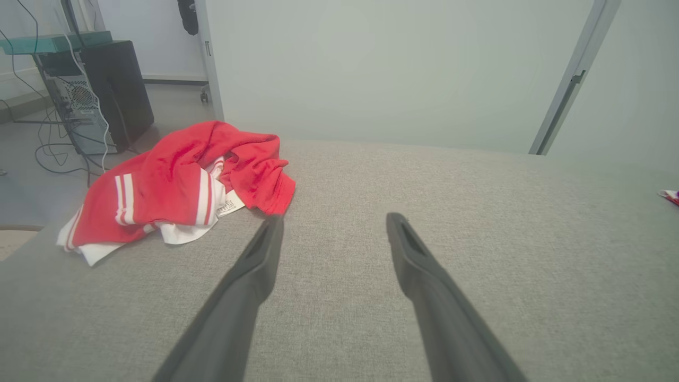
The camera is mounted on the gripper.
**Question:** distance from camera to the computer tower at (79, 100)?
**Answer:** The camera is 104.8 centimeters from the computer tower at (79, 100).

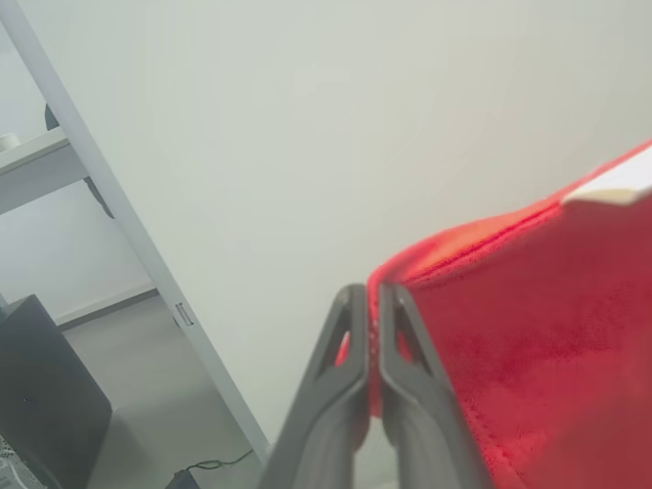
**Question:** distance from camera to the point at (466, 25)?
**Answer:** The camera is 50.8 centimeters from the point at (466, 25).

